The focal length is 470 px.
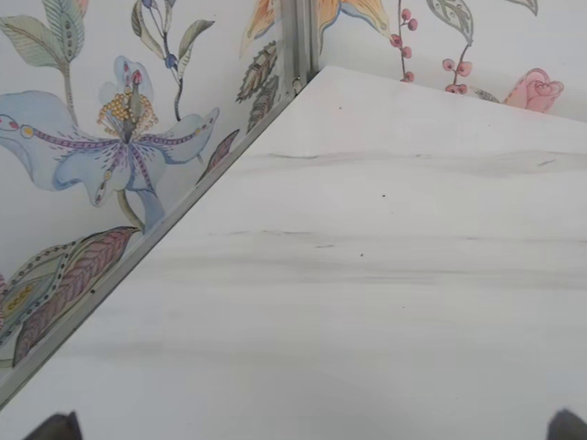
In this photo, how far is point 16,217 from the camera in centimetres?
34.2

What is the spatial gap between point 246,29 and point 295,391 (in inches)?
14.24

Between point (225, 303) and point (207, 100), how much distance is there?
0.737 feet

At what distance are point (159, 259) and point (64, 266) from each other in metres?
0.081

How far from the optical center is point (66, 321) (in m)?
0.401

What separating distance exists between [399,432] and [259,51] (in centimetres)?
41.0

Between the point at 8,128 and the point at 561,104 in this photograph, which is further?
the point at 561,104

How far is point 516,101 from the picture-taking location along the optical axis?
509 millimetres

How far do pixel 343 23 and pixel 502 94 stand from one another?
201 millimetres

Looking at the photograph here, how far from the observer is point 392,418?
0.926 feet

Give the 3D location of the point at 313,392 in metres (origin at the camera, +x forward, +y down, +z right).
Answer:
(0.296, 0.096, 0.013)

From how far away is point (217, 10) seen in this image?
1.495ft

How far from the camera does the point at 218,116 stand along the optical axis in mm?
508

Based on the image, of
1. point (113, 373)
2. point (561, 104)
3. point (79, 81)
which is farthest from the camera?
point (561, 104)

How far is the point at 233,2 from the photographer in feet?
1.542

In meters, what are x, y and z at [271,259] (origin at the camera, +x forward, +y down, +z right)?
(0.368, 0.026, -0.016)

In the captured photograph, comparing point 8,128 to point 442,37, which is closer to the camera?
point 8,128

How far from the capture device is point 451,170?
0.427 m

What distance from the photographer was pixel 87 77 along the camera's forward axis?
355 millimetres

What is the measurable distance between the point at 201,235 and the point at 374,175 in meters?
0.161

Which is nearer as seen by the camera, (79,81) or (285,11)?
(79,81)

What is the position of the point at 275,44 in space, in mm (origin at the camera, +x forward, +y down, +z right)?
(563, -202, -21)

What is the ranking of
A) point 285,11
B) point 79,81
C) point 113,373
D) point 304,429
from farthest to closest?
point 285,11 > point 79,81 > point 113,373 > point 304,429
